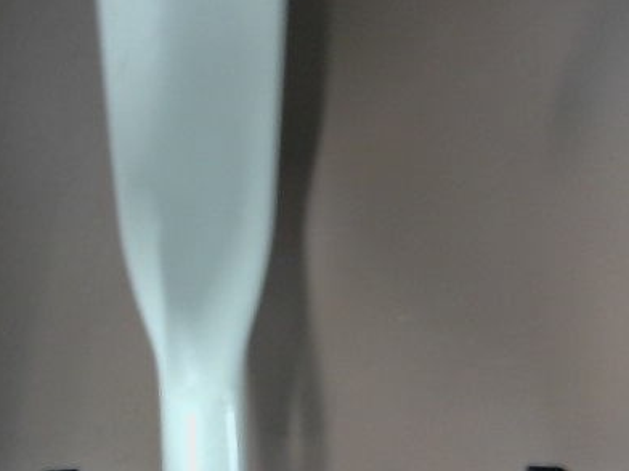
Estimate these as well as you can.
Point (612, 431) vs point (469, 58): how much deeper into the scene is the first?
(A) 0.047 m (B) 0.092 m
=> (B) 0.092 m
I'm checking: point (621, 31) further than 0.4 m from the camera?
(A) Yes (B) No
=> (B) No
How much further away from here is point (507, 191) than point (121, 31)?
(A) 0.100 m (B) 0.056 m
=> (A) 0.100 m
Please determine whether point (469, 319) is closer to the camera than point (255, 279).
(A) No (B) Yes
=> (A) No
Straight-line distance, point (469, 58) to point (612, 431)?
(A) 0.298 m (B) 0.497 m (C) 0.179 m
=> (C) 0.179 m
